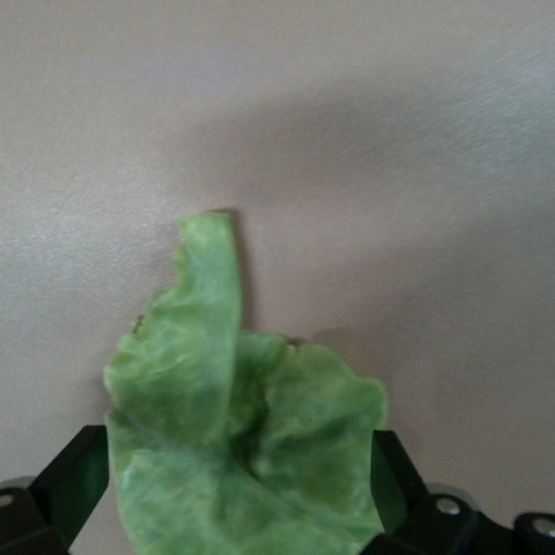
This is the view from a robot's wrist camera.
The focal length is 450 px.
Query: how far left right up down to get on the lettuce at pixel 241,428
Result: 0.1 centimetres to the right and 1.1 centimetres up
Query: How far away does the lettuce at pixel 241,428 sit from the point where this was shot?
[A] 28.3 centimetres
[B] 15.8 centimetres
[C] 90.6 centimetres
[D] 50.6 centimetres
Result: [B]
